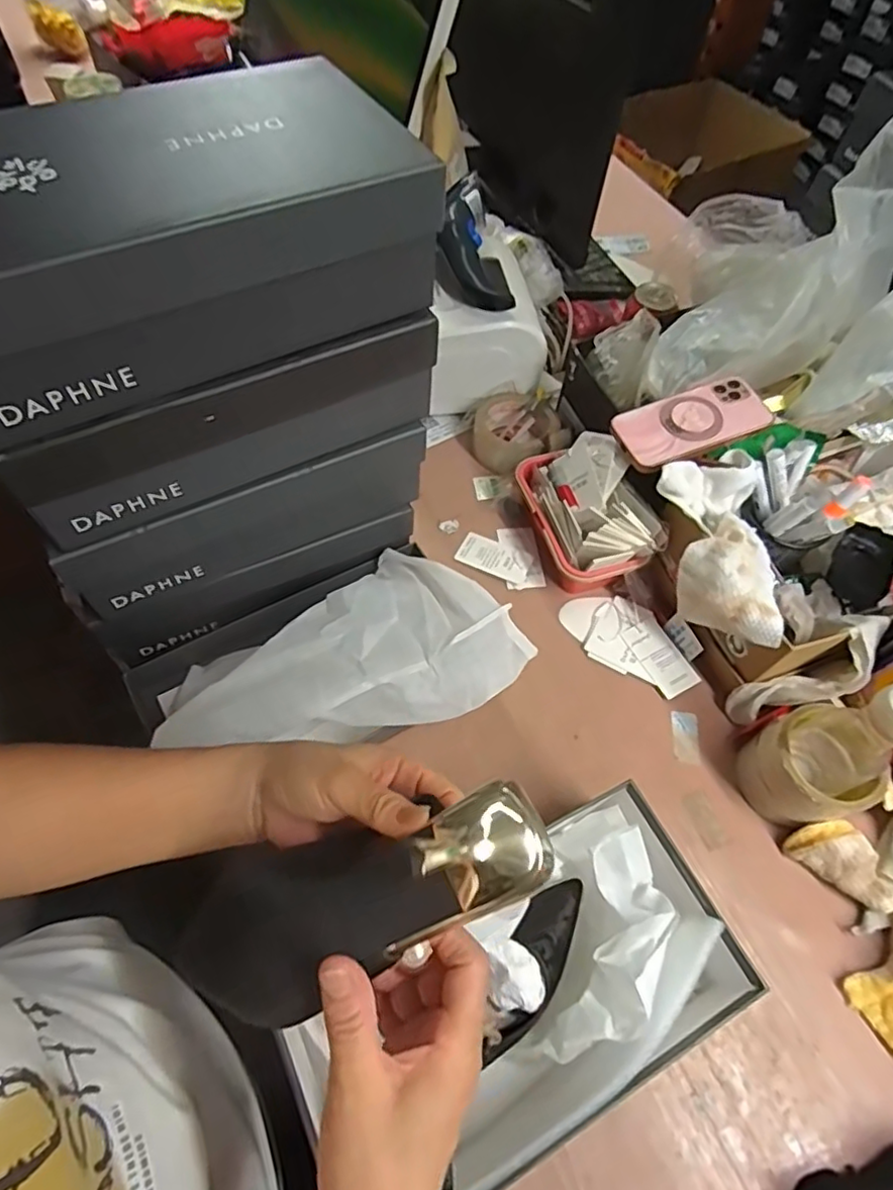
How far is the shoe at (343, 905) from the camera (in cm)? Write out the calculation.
Edges: (188, 981), (525, 796)
Physical size across the view ≈ 18.0 cm
Size in pixels = √((525 - 188)² + (981 - 796)²) = 384 px
Focal length ≈ 620 px
Distance = focal length · physical size / size in pixels = 620 · 18.0 / 384 = 29.1 cm
